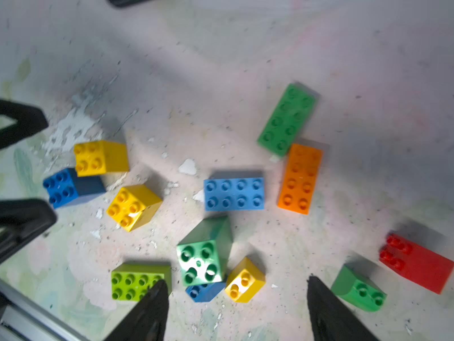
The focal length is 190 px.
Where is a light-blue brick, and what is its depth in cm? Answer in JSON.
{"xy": [234, 194], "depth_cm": 20.4}
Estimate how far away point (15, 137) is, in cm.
13.1
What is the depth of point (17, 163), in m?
0.248
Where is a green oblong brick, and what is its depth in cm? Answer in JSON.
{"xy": [287, 118], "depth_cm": 19.5}
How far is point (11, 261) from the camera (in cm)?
25.6
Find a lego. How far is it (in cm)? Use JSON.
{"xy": [202, 256], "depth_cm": 14.5}
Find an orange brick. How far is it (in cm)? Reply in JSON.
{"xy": [300, 178], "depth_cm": 19.6}
